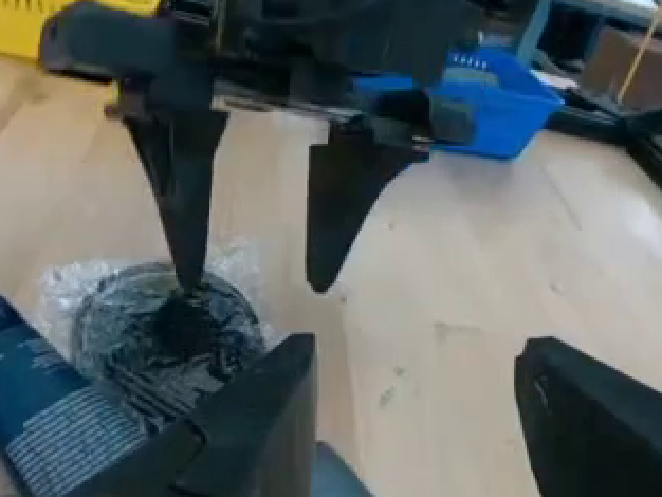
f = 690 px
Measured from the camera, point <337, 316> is 13.0 in away.
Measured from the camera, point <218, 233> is 14.2 in away.
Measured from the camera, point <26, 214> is 13.1 in away.
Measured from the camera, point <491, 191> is 19.5 in away.
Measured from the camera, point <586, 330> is 14.8 in away.
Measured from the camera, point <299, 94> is 10.3 in away.
